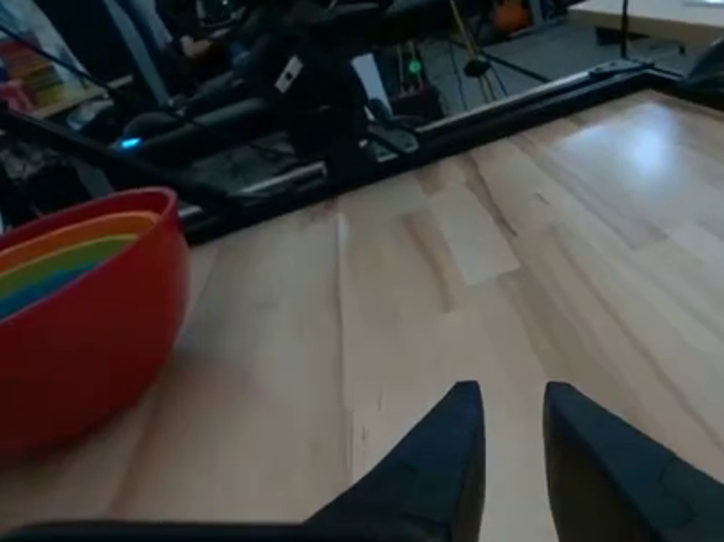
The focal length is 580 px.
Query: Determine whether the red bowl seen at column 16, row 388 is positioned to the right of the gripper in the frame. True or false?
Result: false
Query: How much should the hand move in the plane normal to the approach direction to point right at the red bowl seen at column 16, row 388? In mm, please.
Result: left: 250 mm, down: 96 mm
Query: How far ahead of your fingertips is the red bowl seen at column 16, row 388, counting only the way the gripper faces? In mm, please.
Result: ~183 mm
